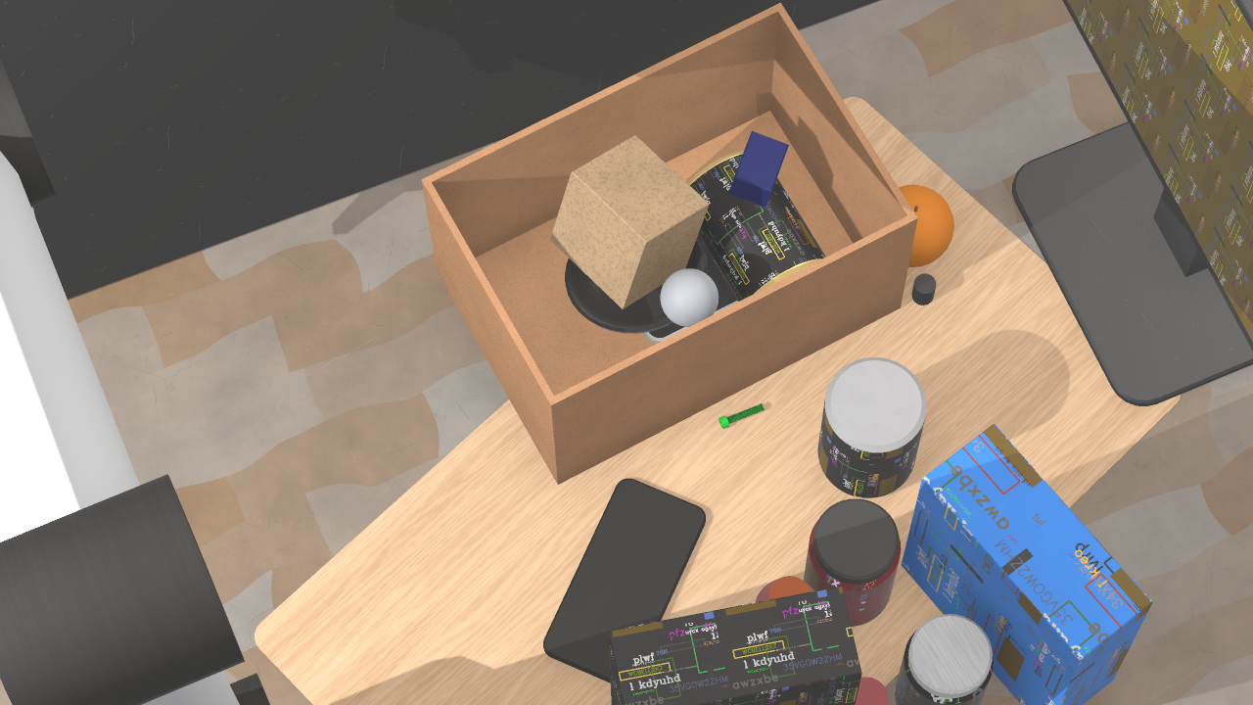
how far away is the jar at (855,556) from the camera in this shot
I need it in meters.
2.21
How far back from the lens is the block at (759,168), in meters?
2.33
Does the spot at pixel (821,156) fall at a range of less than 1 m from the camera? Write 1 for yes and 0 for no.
0
